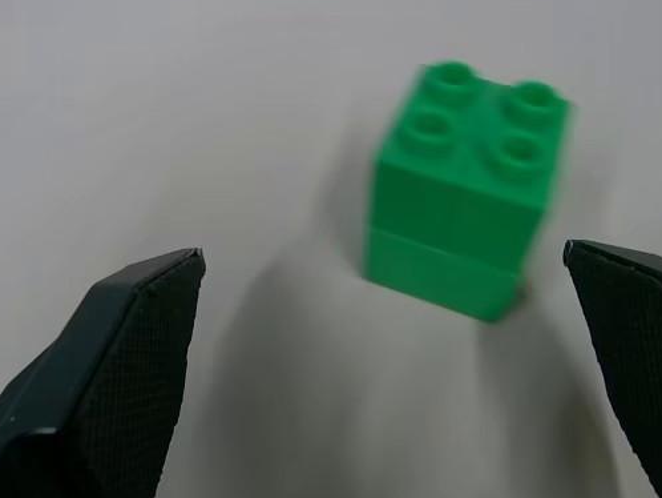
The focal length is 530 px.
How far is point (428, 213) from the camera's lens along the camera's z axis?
3.97 inches

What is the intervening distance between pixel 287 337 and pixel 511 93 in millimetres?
67

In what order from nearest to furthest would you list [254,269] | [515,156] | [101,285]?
[101,285] < [515,156] < [254,269]

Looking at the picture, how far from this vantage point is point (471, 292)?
0.110 metres

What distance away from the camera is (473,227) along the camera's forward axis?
0.098 metres

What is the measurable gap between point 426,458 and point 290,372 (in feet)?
0.102

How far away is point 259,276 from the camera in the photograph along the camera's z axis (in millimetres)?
123

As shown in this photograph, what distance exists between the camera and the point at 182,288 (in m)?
0.087

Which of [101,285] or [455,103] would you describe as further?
[455,103]

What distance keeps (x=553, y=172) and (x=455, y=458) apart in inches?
2.17

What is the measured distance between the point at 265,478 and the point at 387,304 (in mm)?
45

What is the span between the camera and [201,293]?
0.119m

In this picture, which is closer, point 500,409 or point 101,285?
point 101,285

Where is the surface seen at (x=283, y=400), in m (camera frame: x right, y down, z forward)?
(-0.009, 0.030, 0.104)

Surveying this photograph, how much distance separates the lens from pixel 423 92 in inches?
4.11

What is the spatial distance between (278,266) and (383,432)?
0.045 metres

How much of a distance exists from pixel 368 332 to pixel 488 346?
2.6cm

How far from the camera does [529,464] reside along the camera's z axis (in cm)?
9.6

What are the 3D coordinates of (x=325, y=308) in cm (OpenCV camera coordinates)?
(-0.1, 1.3, 11.8)

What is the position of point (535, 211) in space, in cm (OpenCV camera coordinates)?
(3.5, -0.7, 8.9)

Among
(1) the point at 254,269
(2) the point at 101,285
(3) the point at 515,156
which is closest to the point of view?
(2) the point at 101,285

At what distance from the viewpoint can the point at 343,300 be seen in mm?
119

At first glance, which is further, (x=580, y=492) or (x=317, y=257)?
(x=317, y=257)
